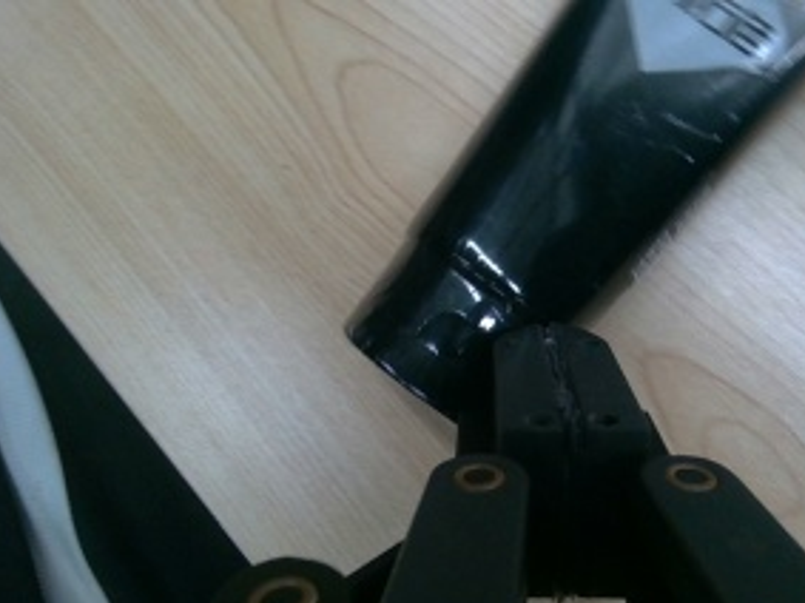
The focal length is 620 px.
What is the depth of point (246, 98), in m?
0.155
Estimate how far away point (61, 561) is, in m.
0.162
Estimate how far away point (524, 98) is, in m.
0.098
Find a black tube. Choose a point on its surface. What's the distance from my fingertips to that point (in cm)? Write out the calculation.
Where the fingertips would meet: pixel (542, 376), depth ≈ 11.2 cm
Black tube: pixel (655, 75), depth ≈ 10.7 cm
Forward = object depth - fingertip depth = 10.7 - 11.2 = -0.5 cm
Right of the fingertips ≈ 1.9 cm
Down from the fingertips ≈ -5.3 cm
Straight-line distance = √(forward² + right² + down²) = √((-0.5)² + 1.9² + (-5.3)²) = 5.7 cm
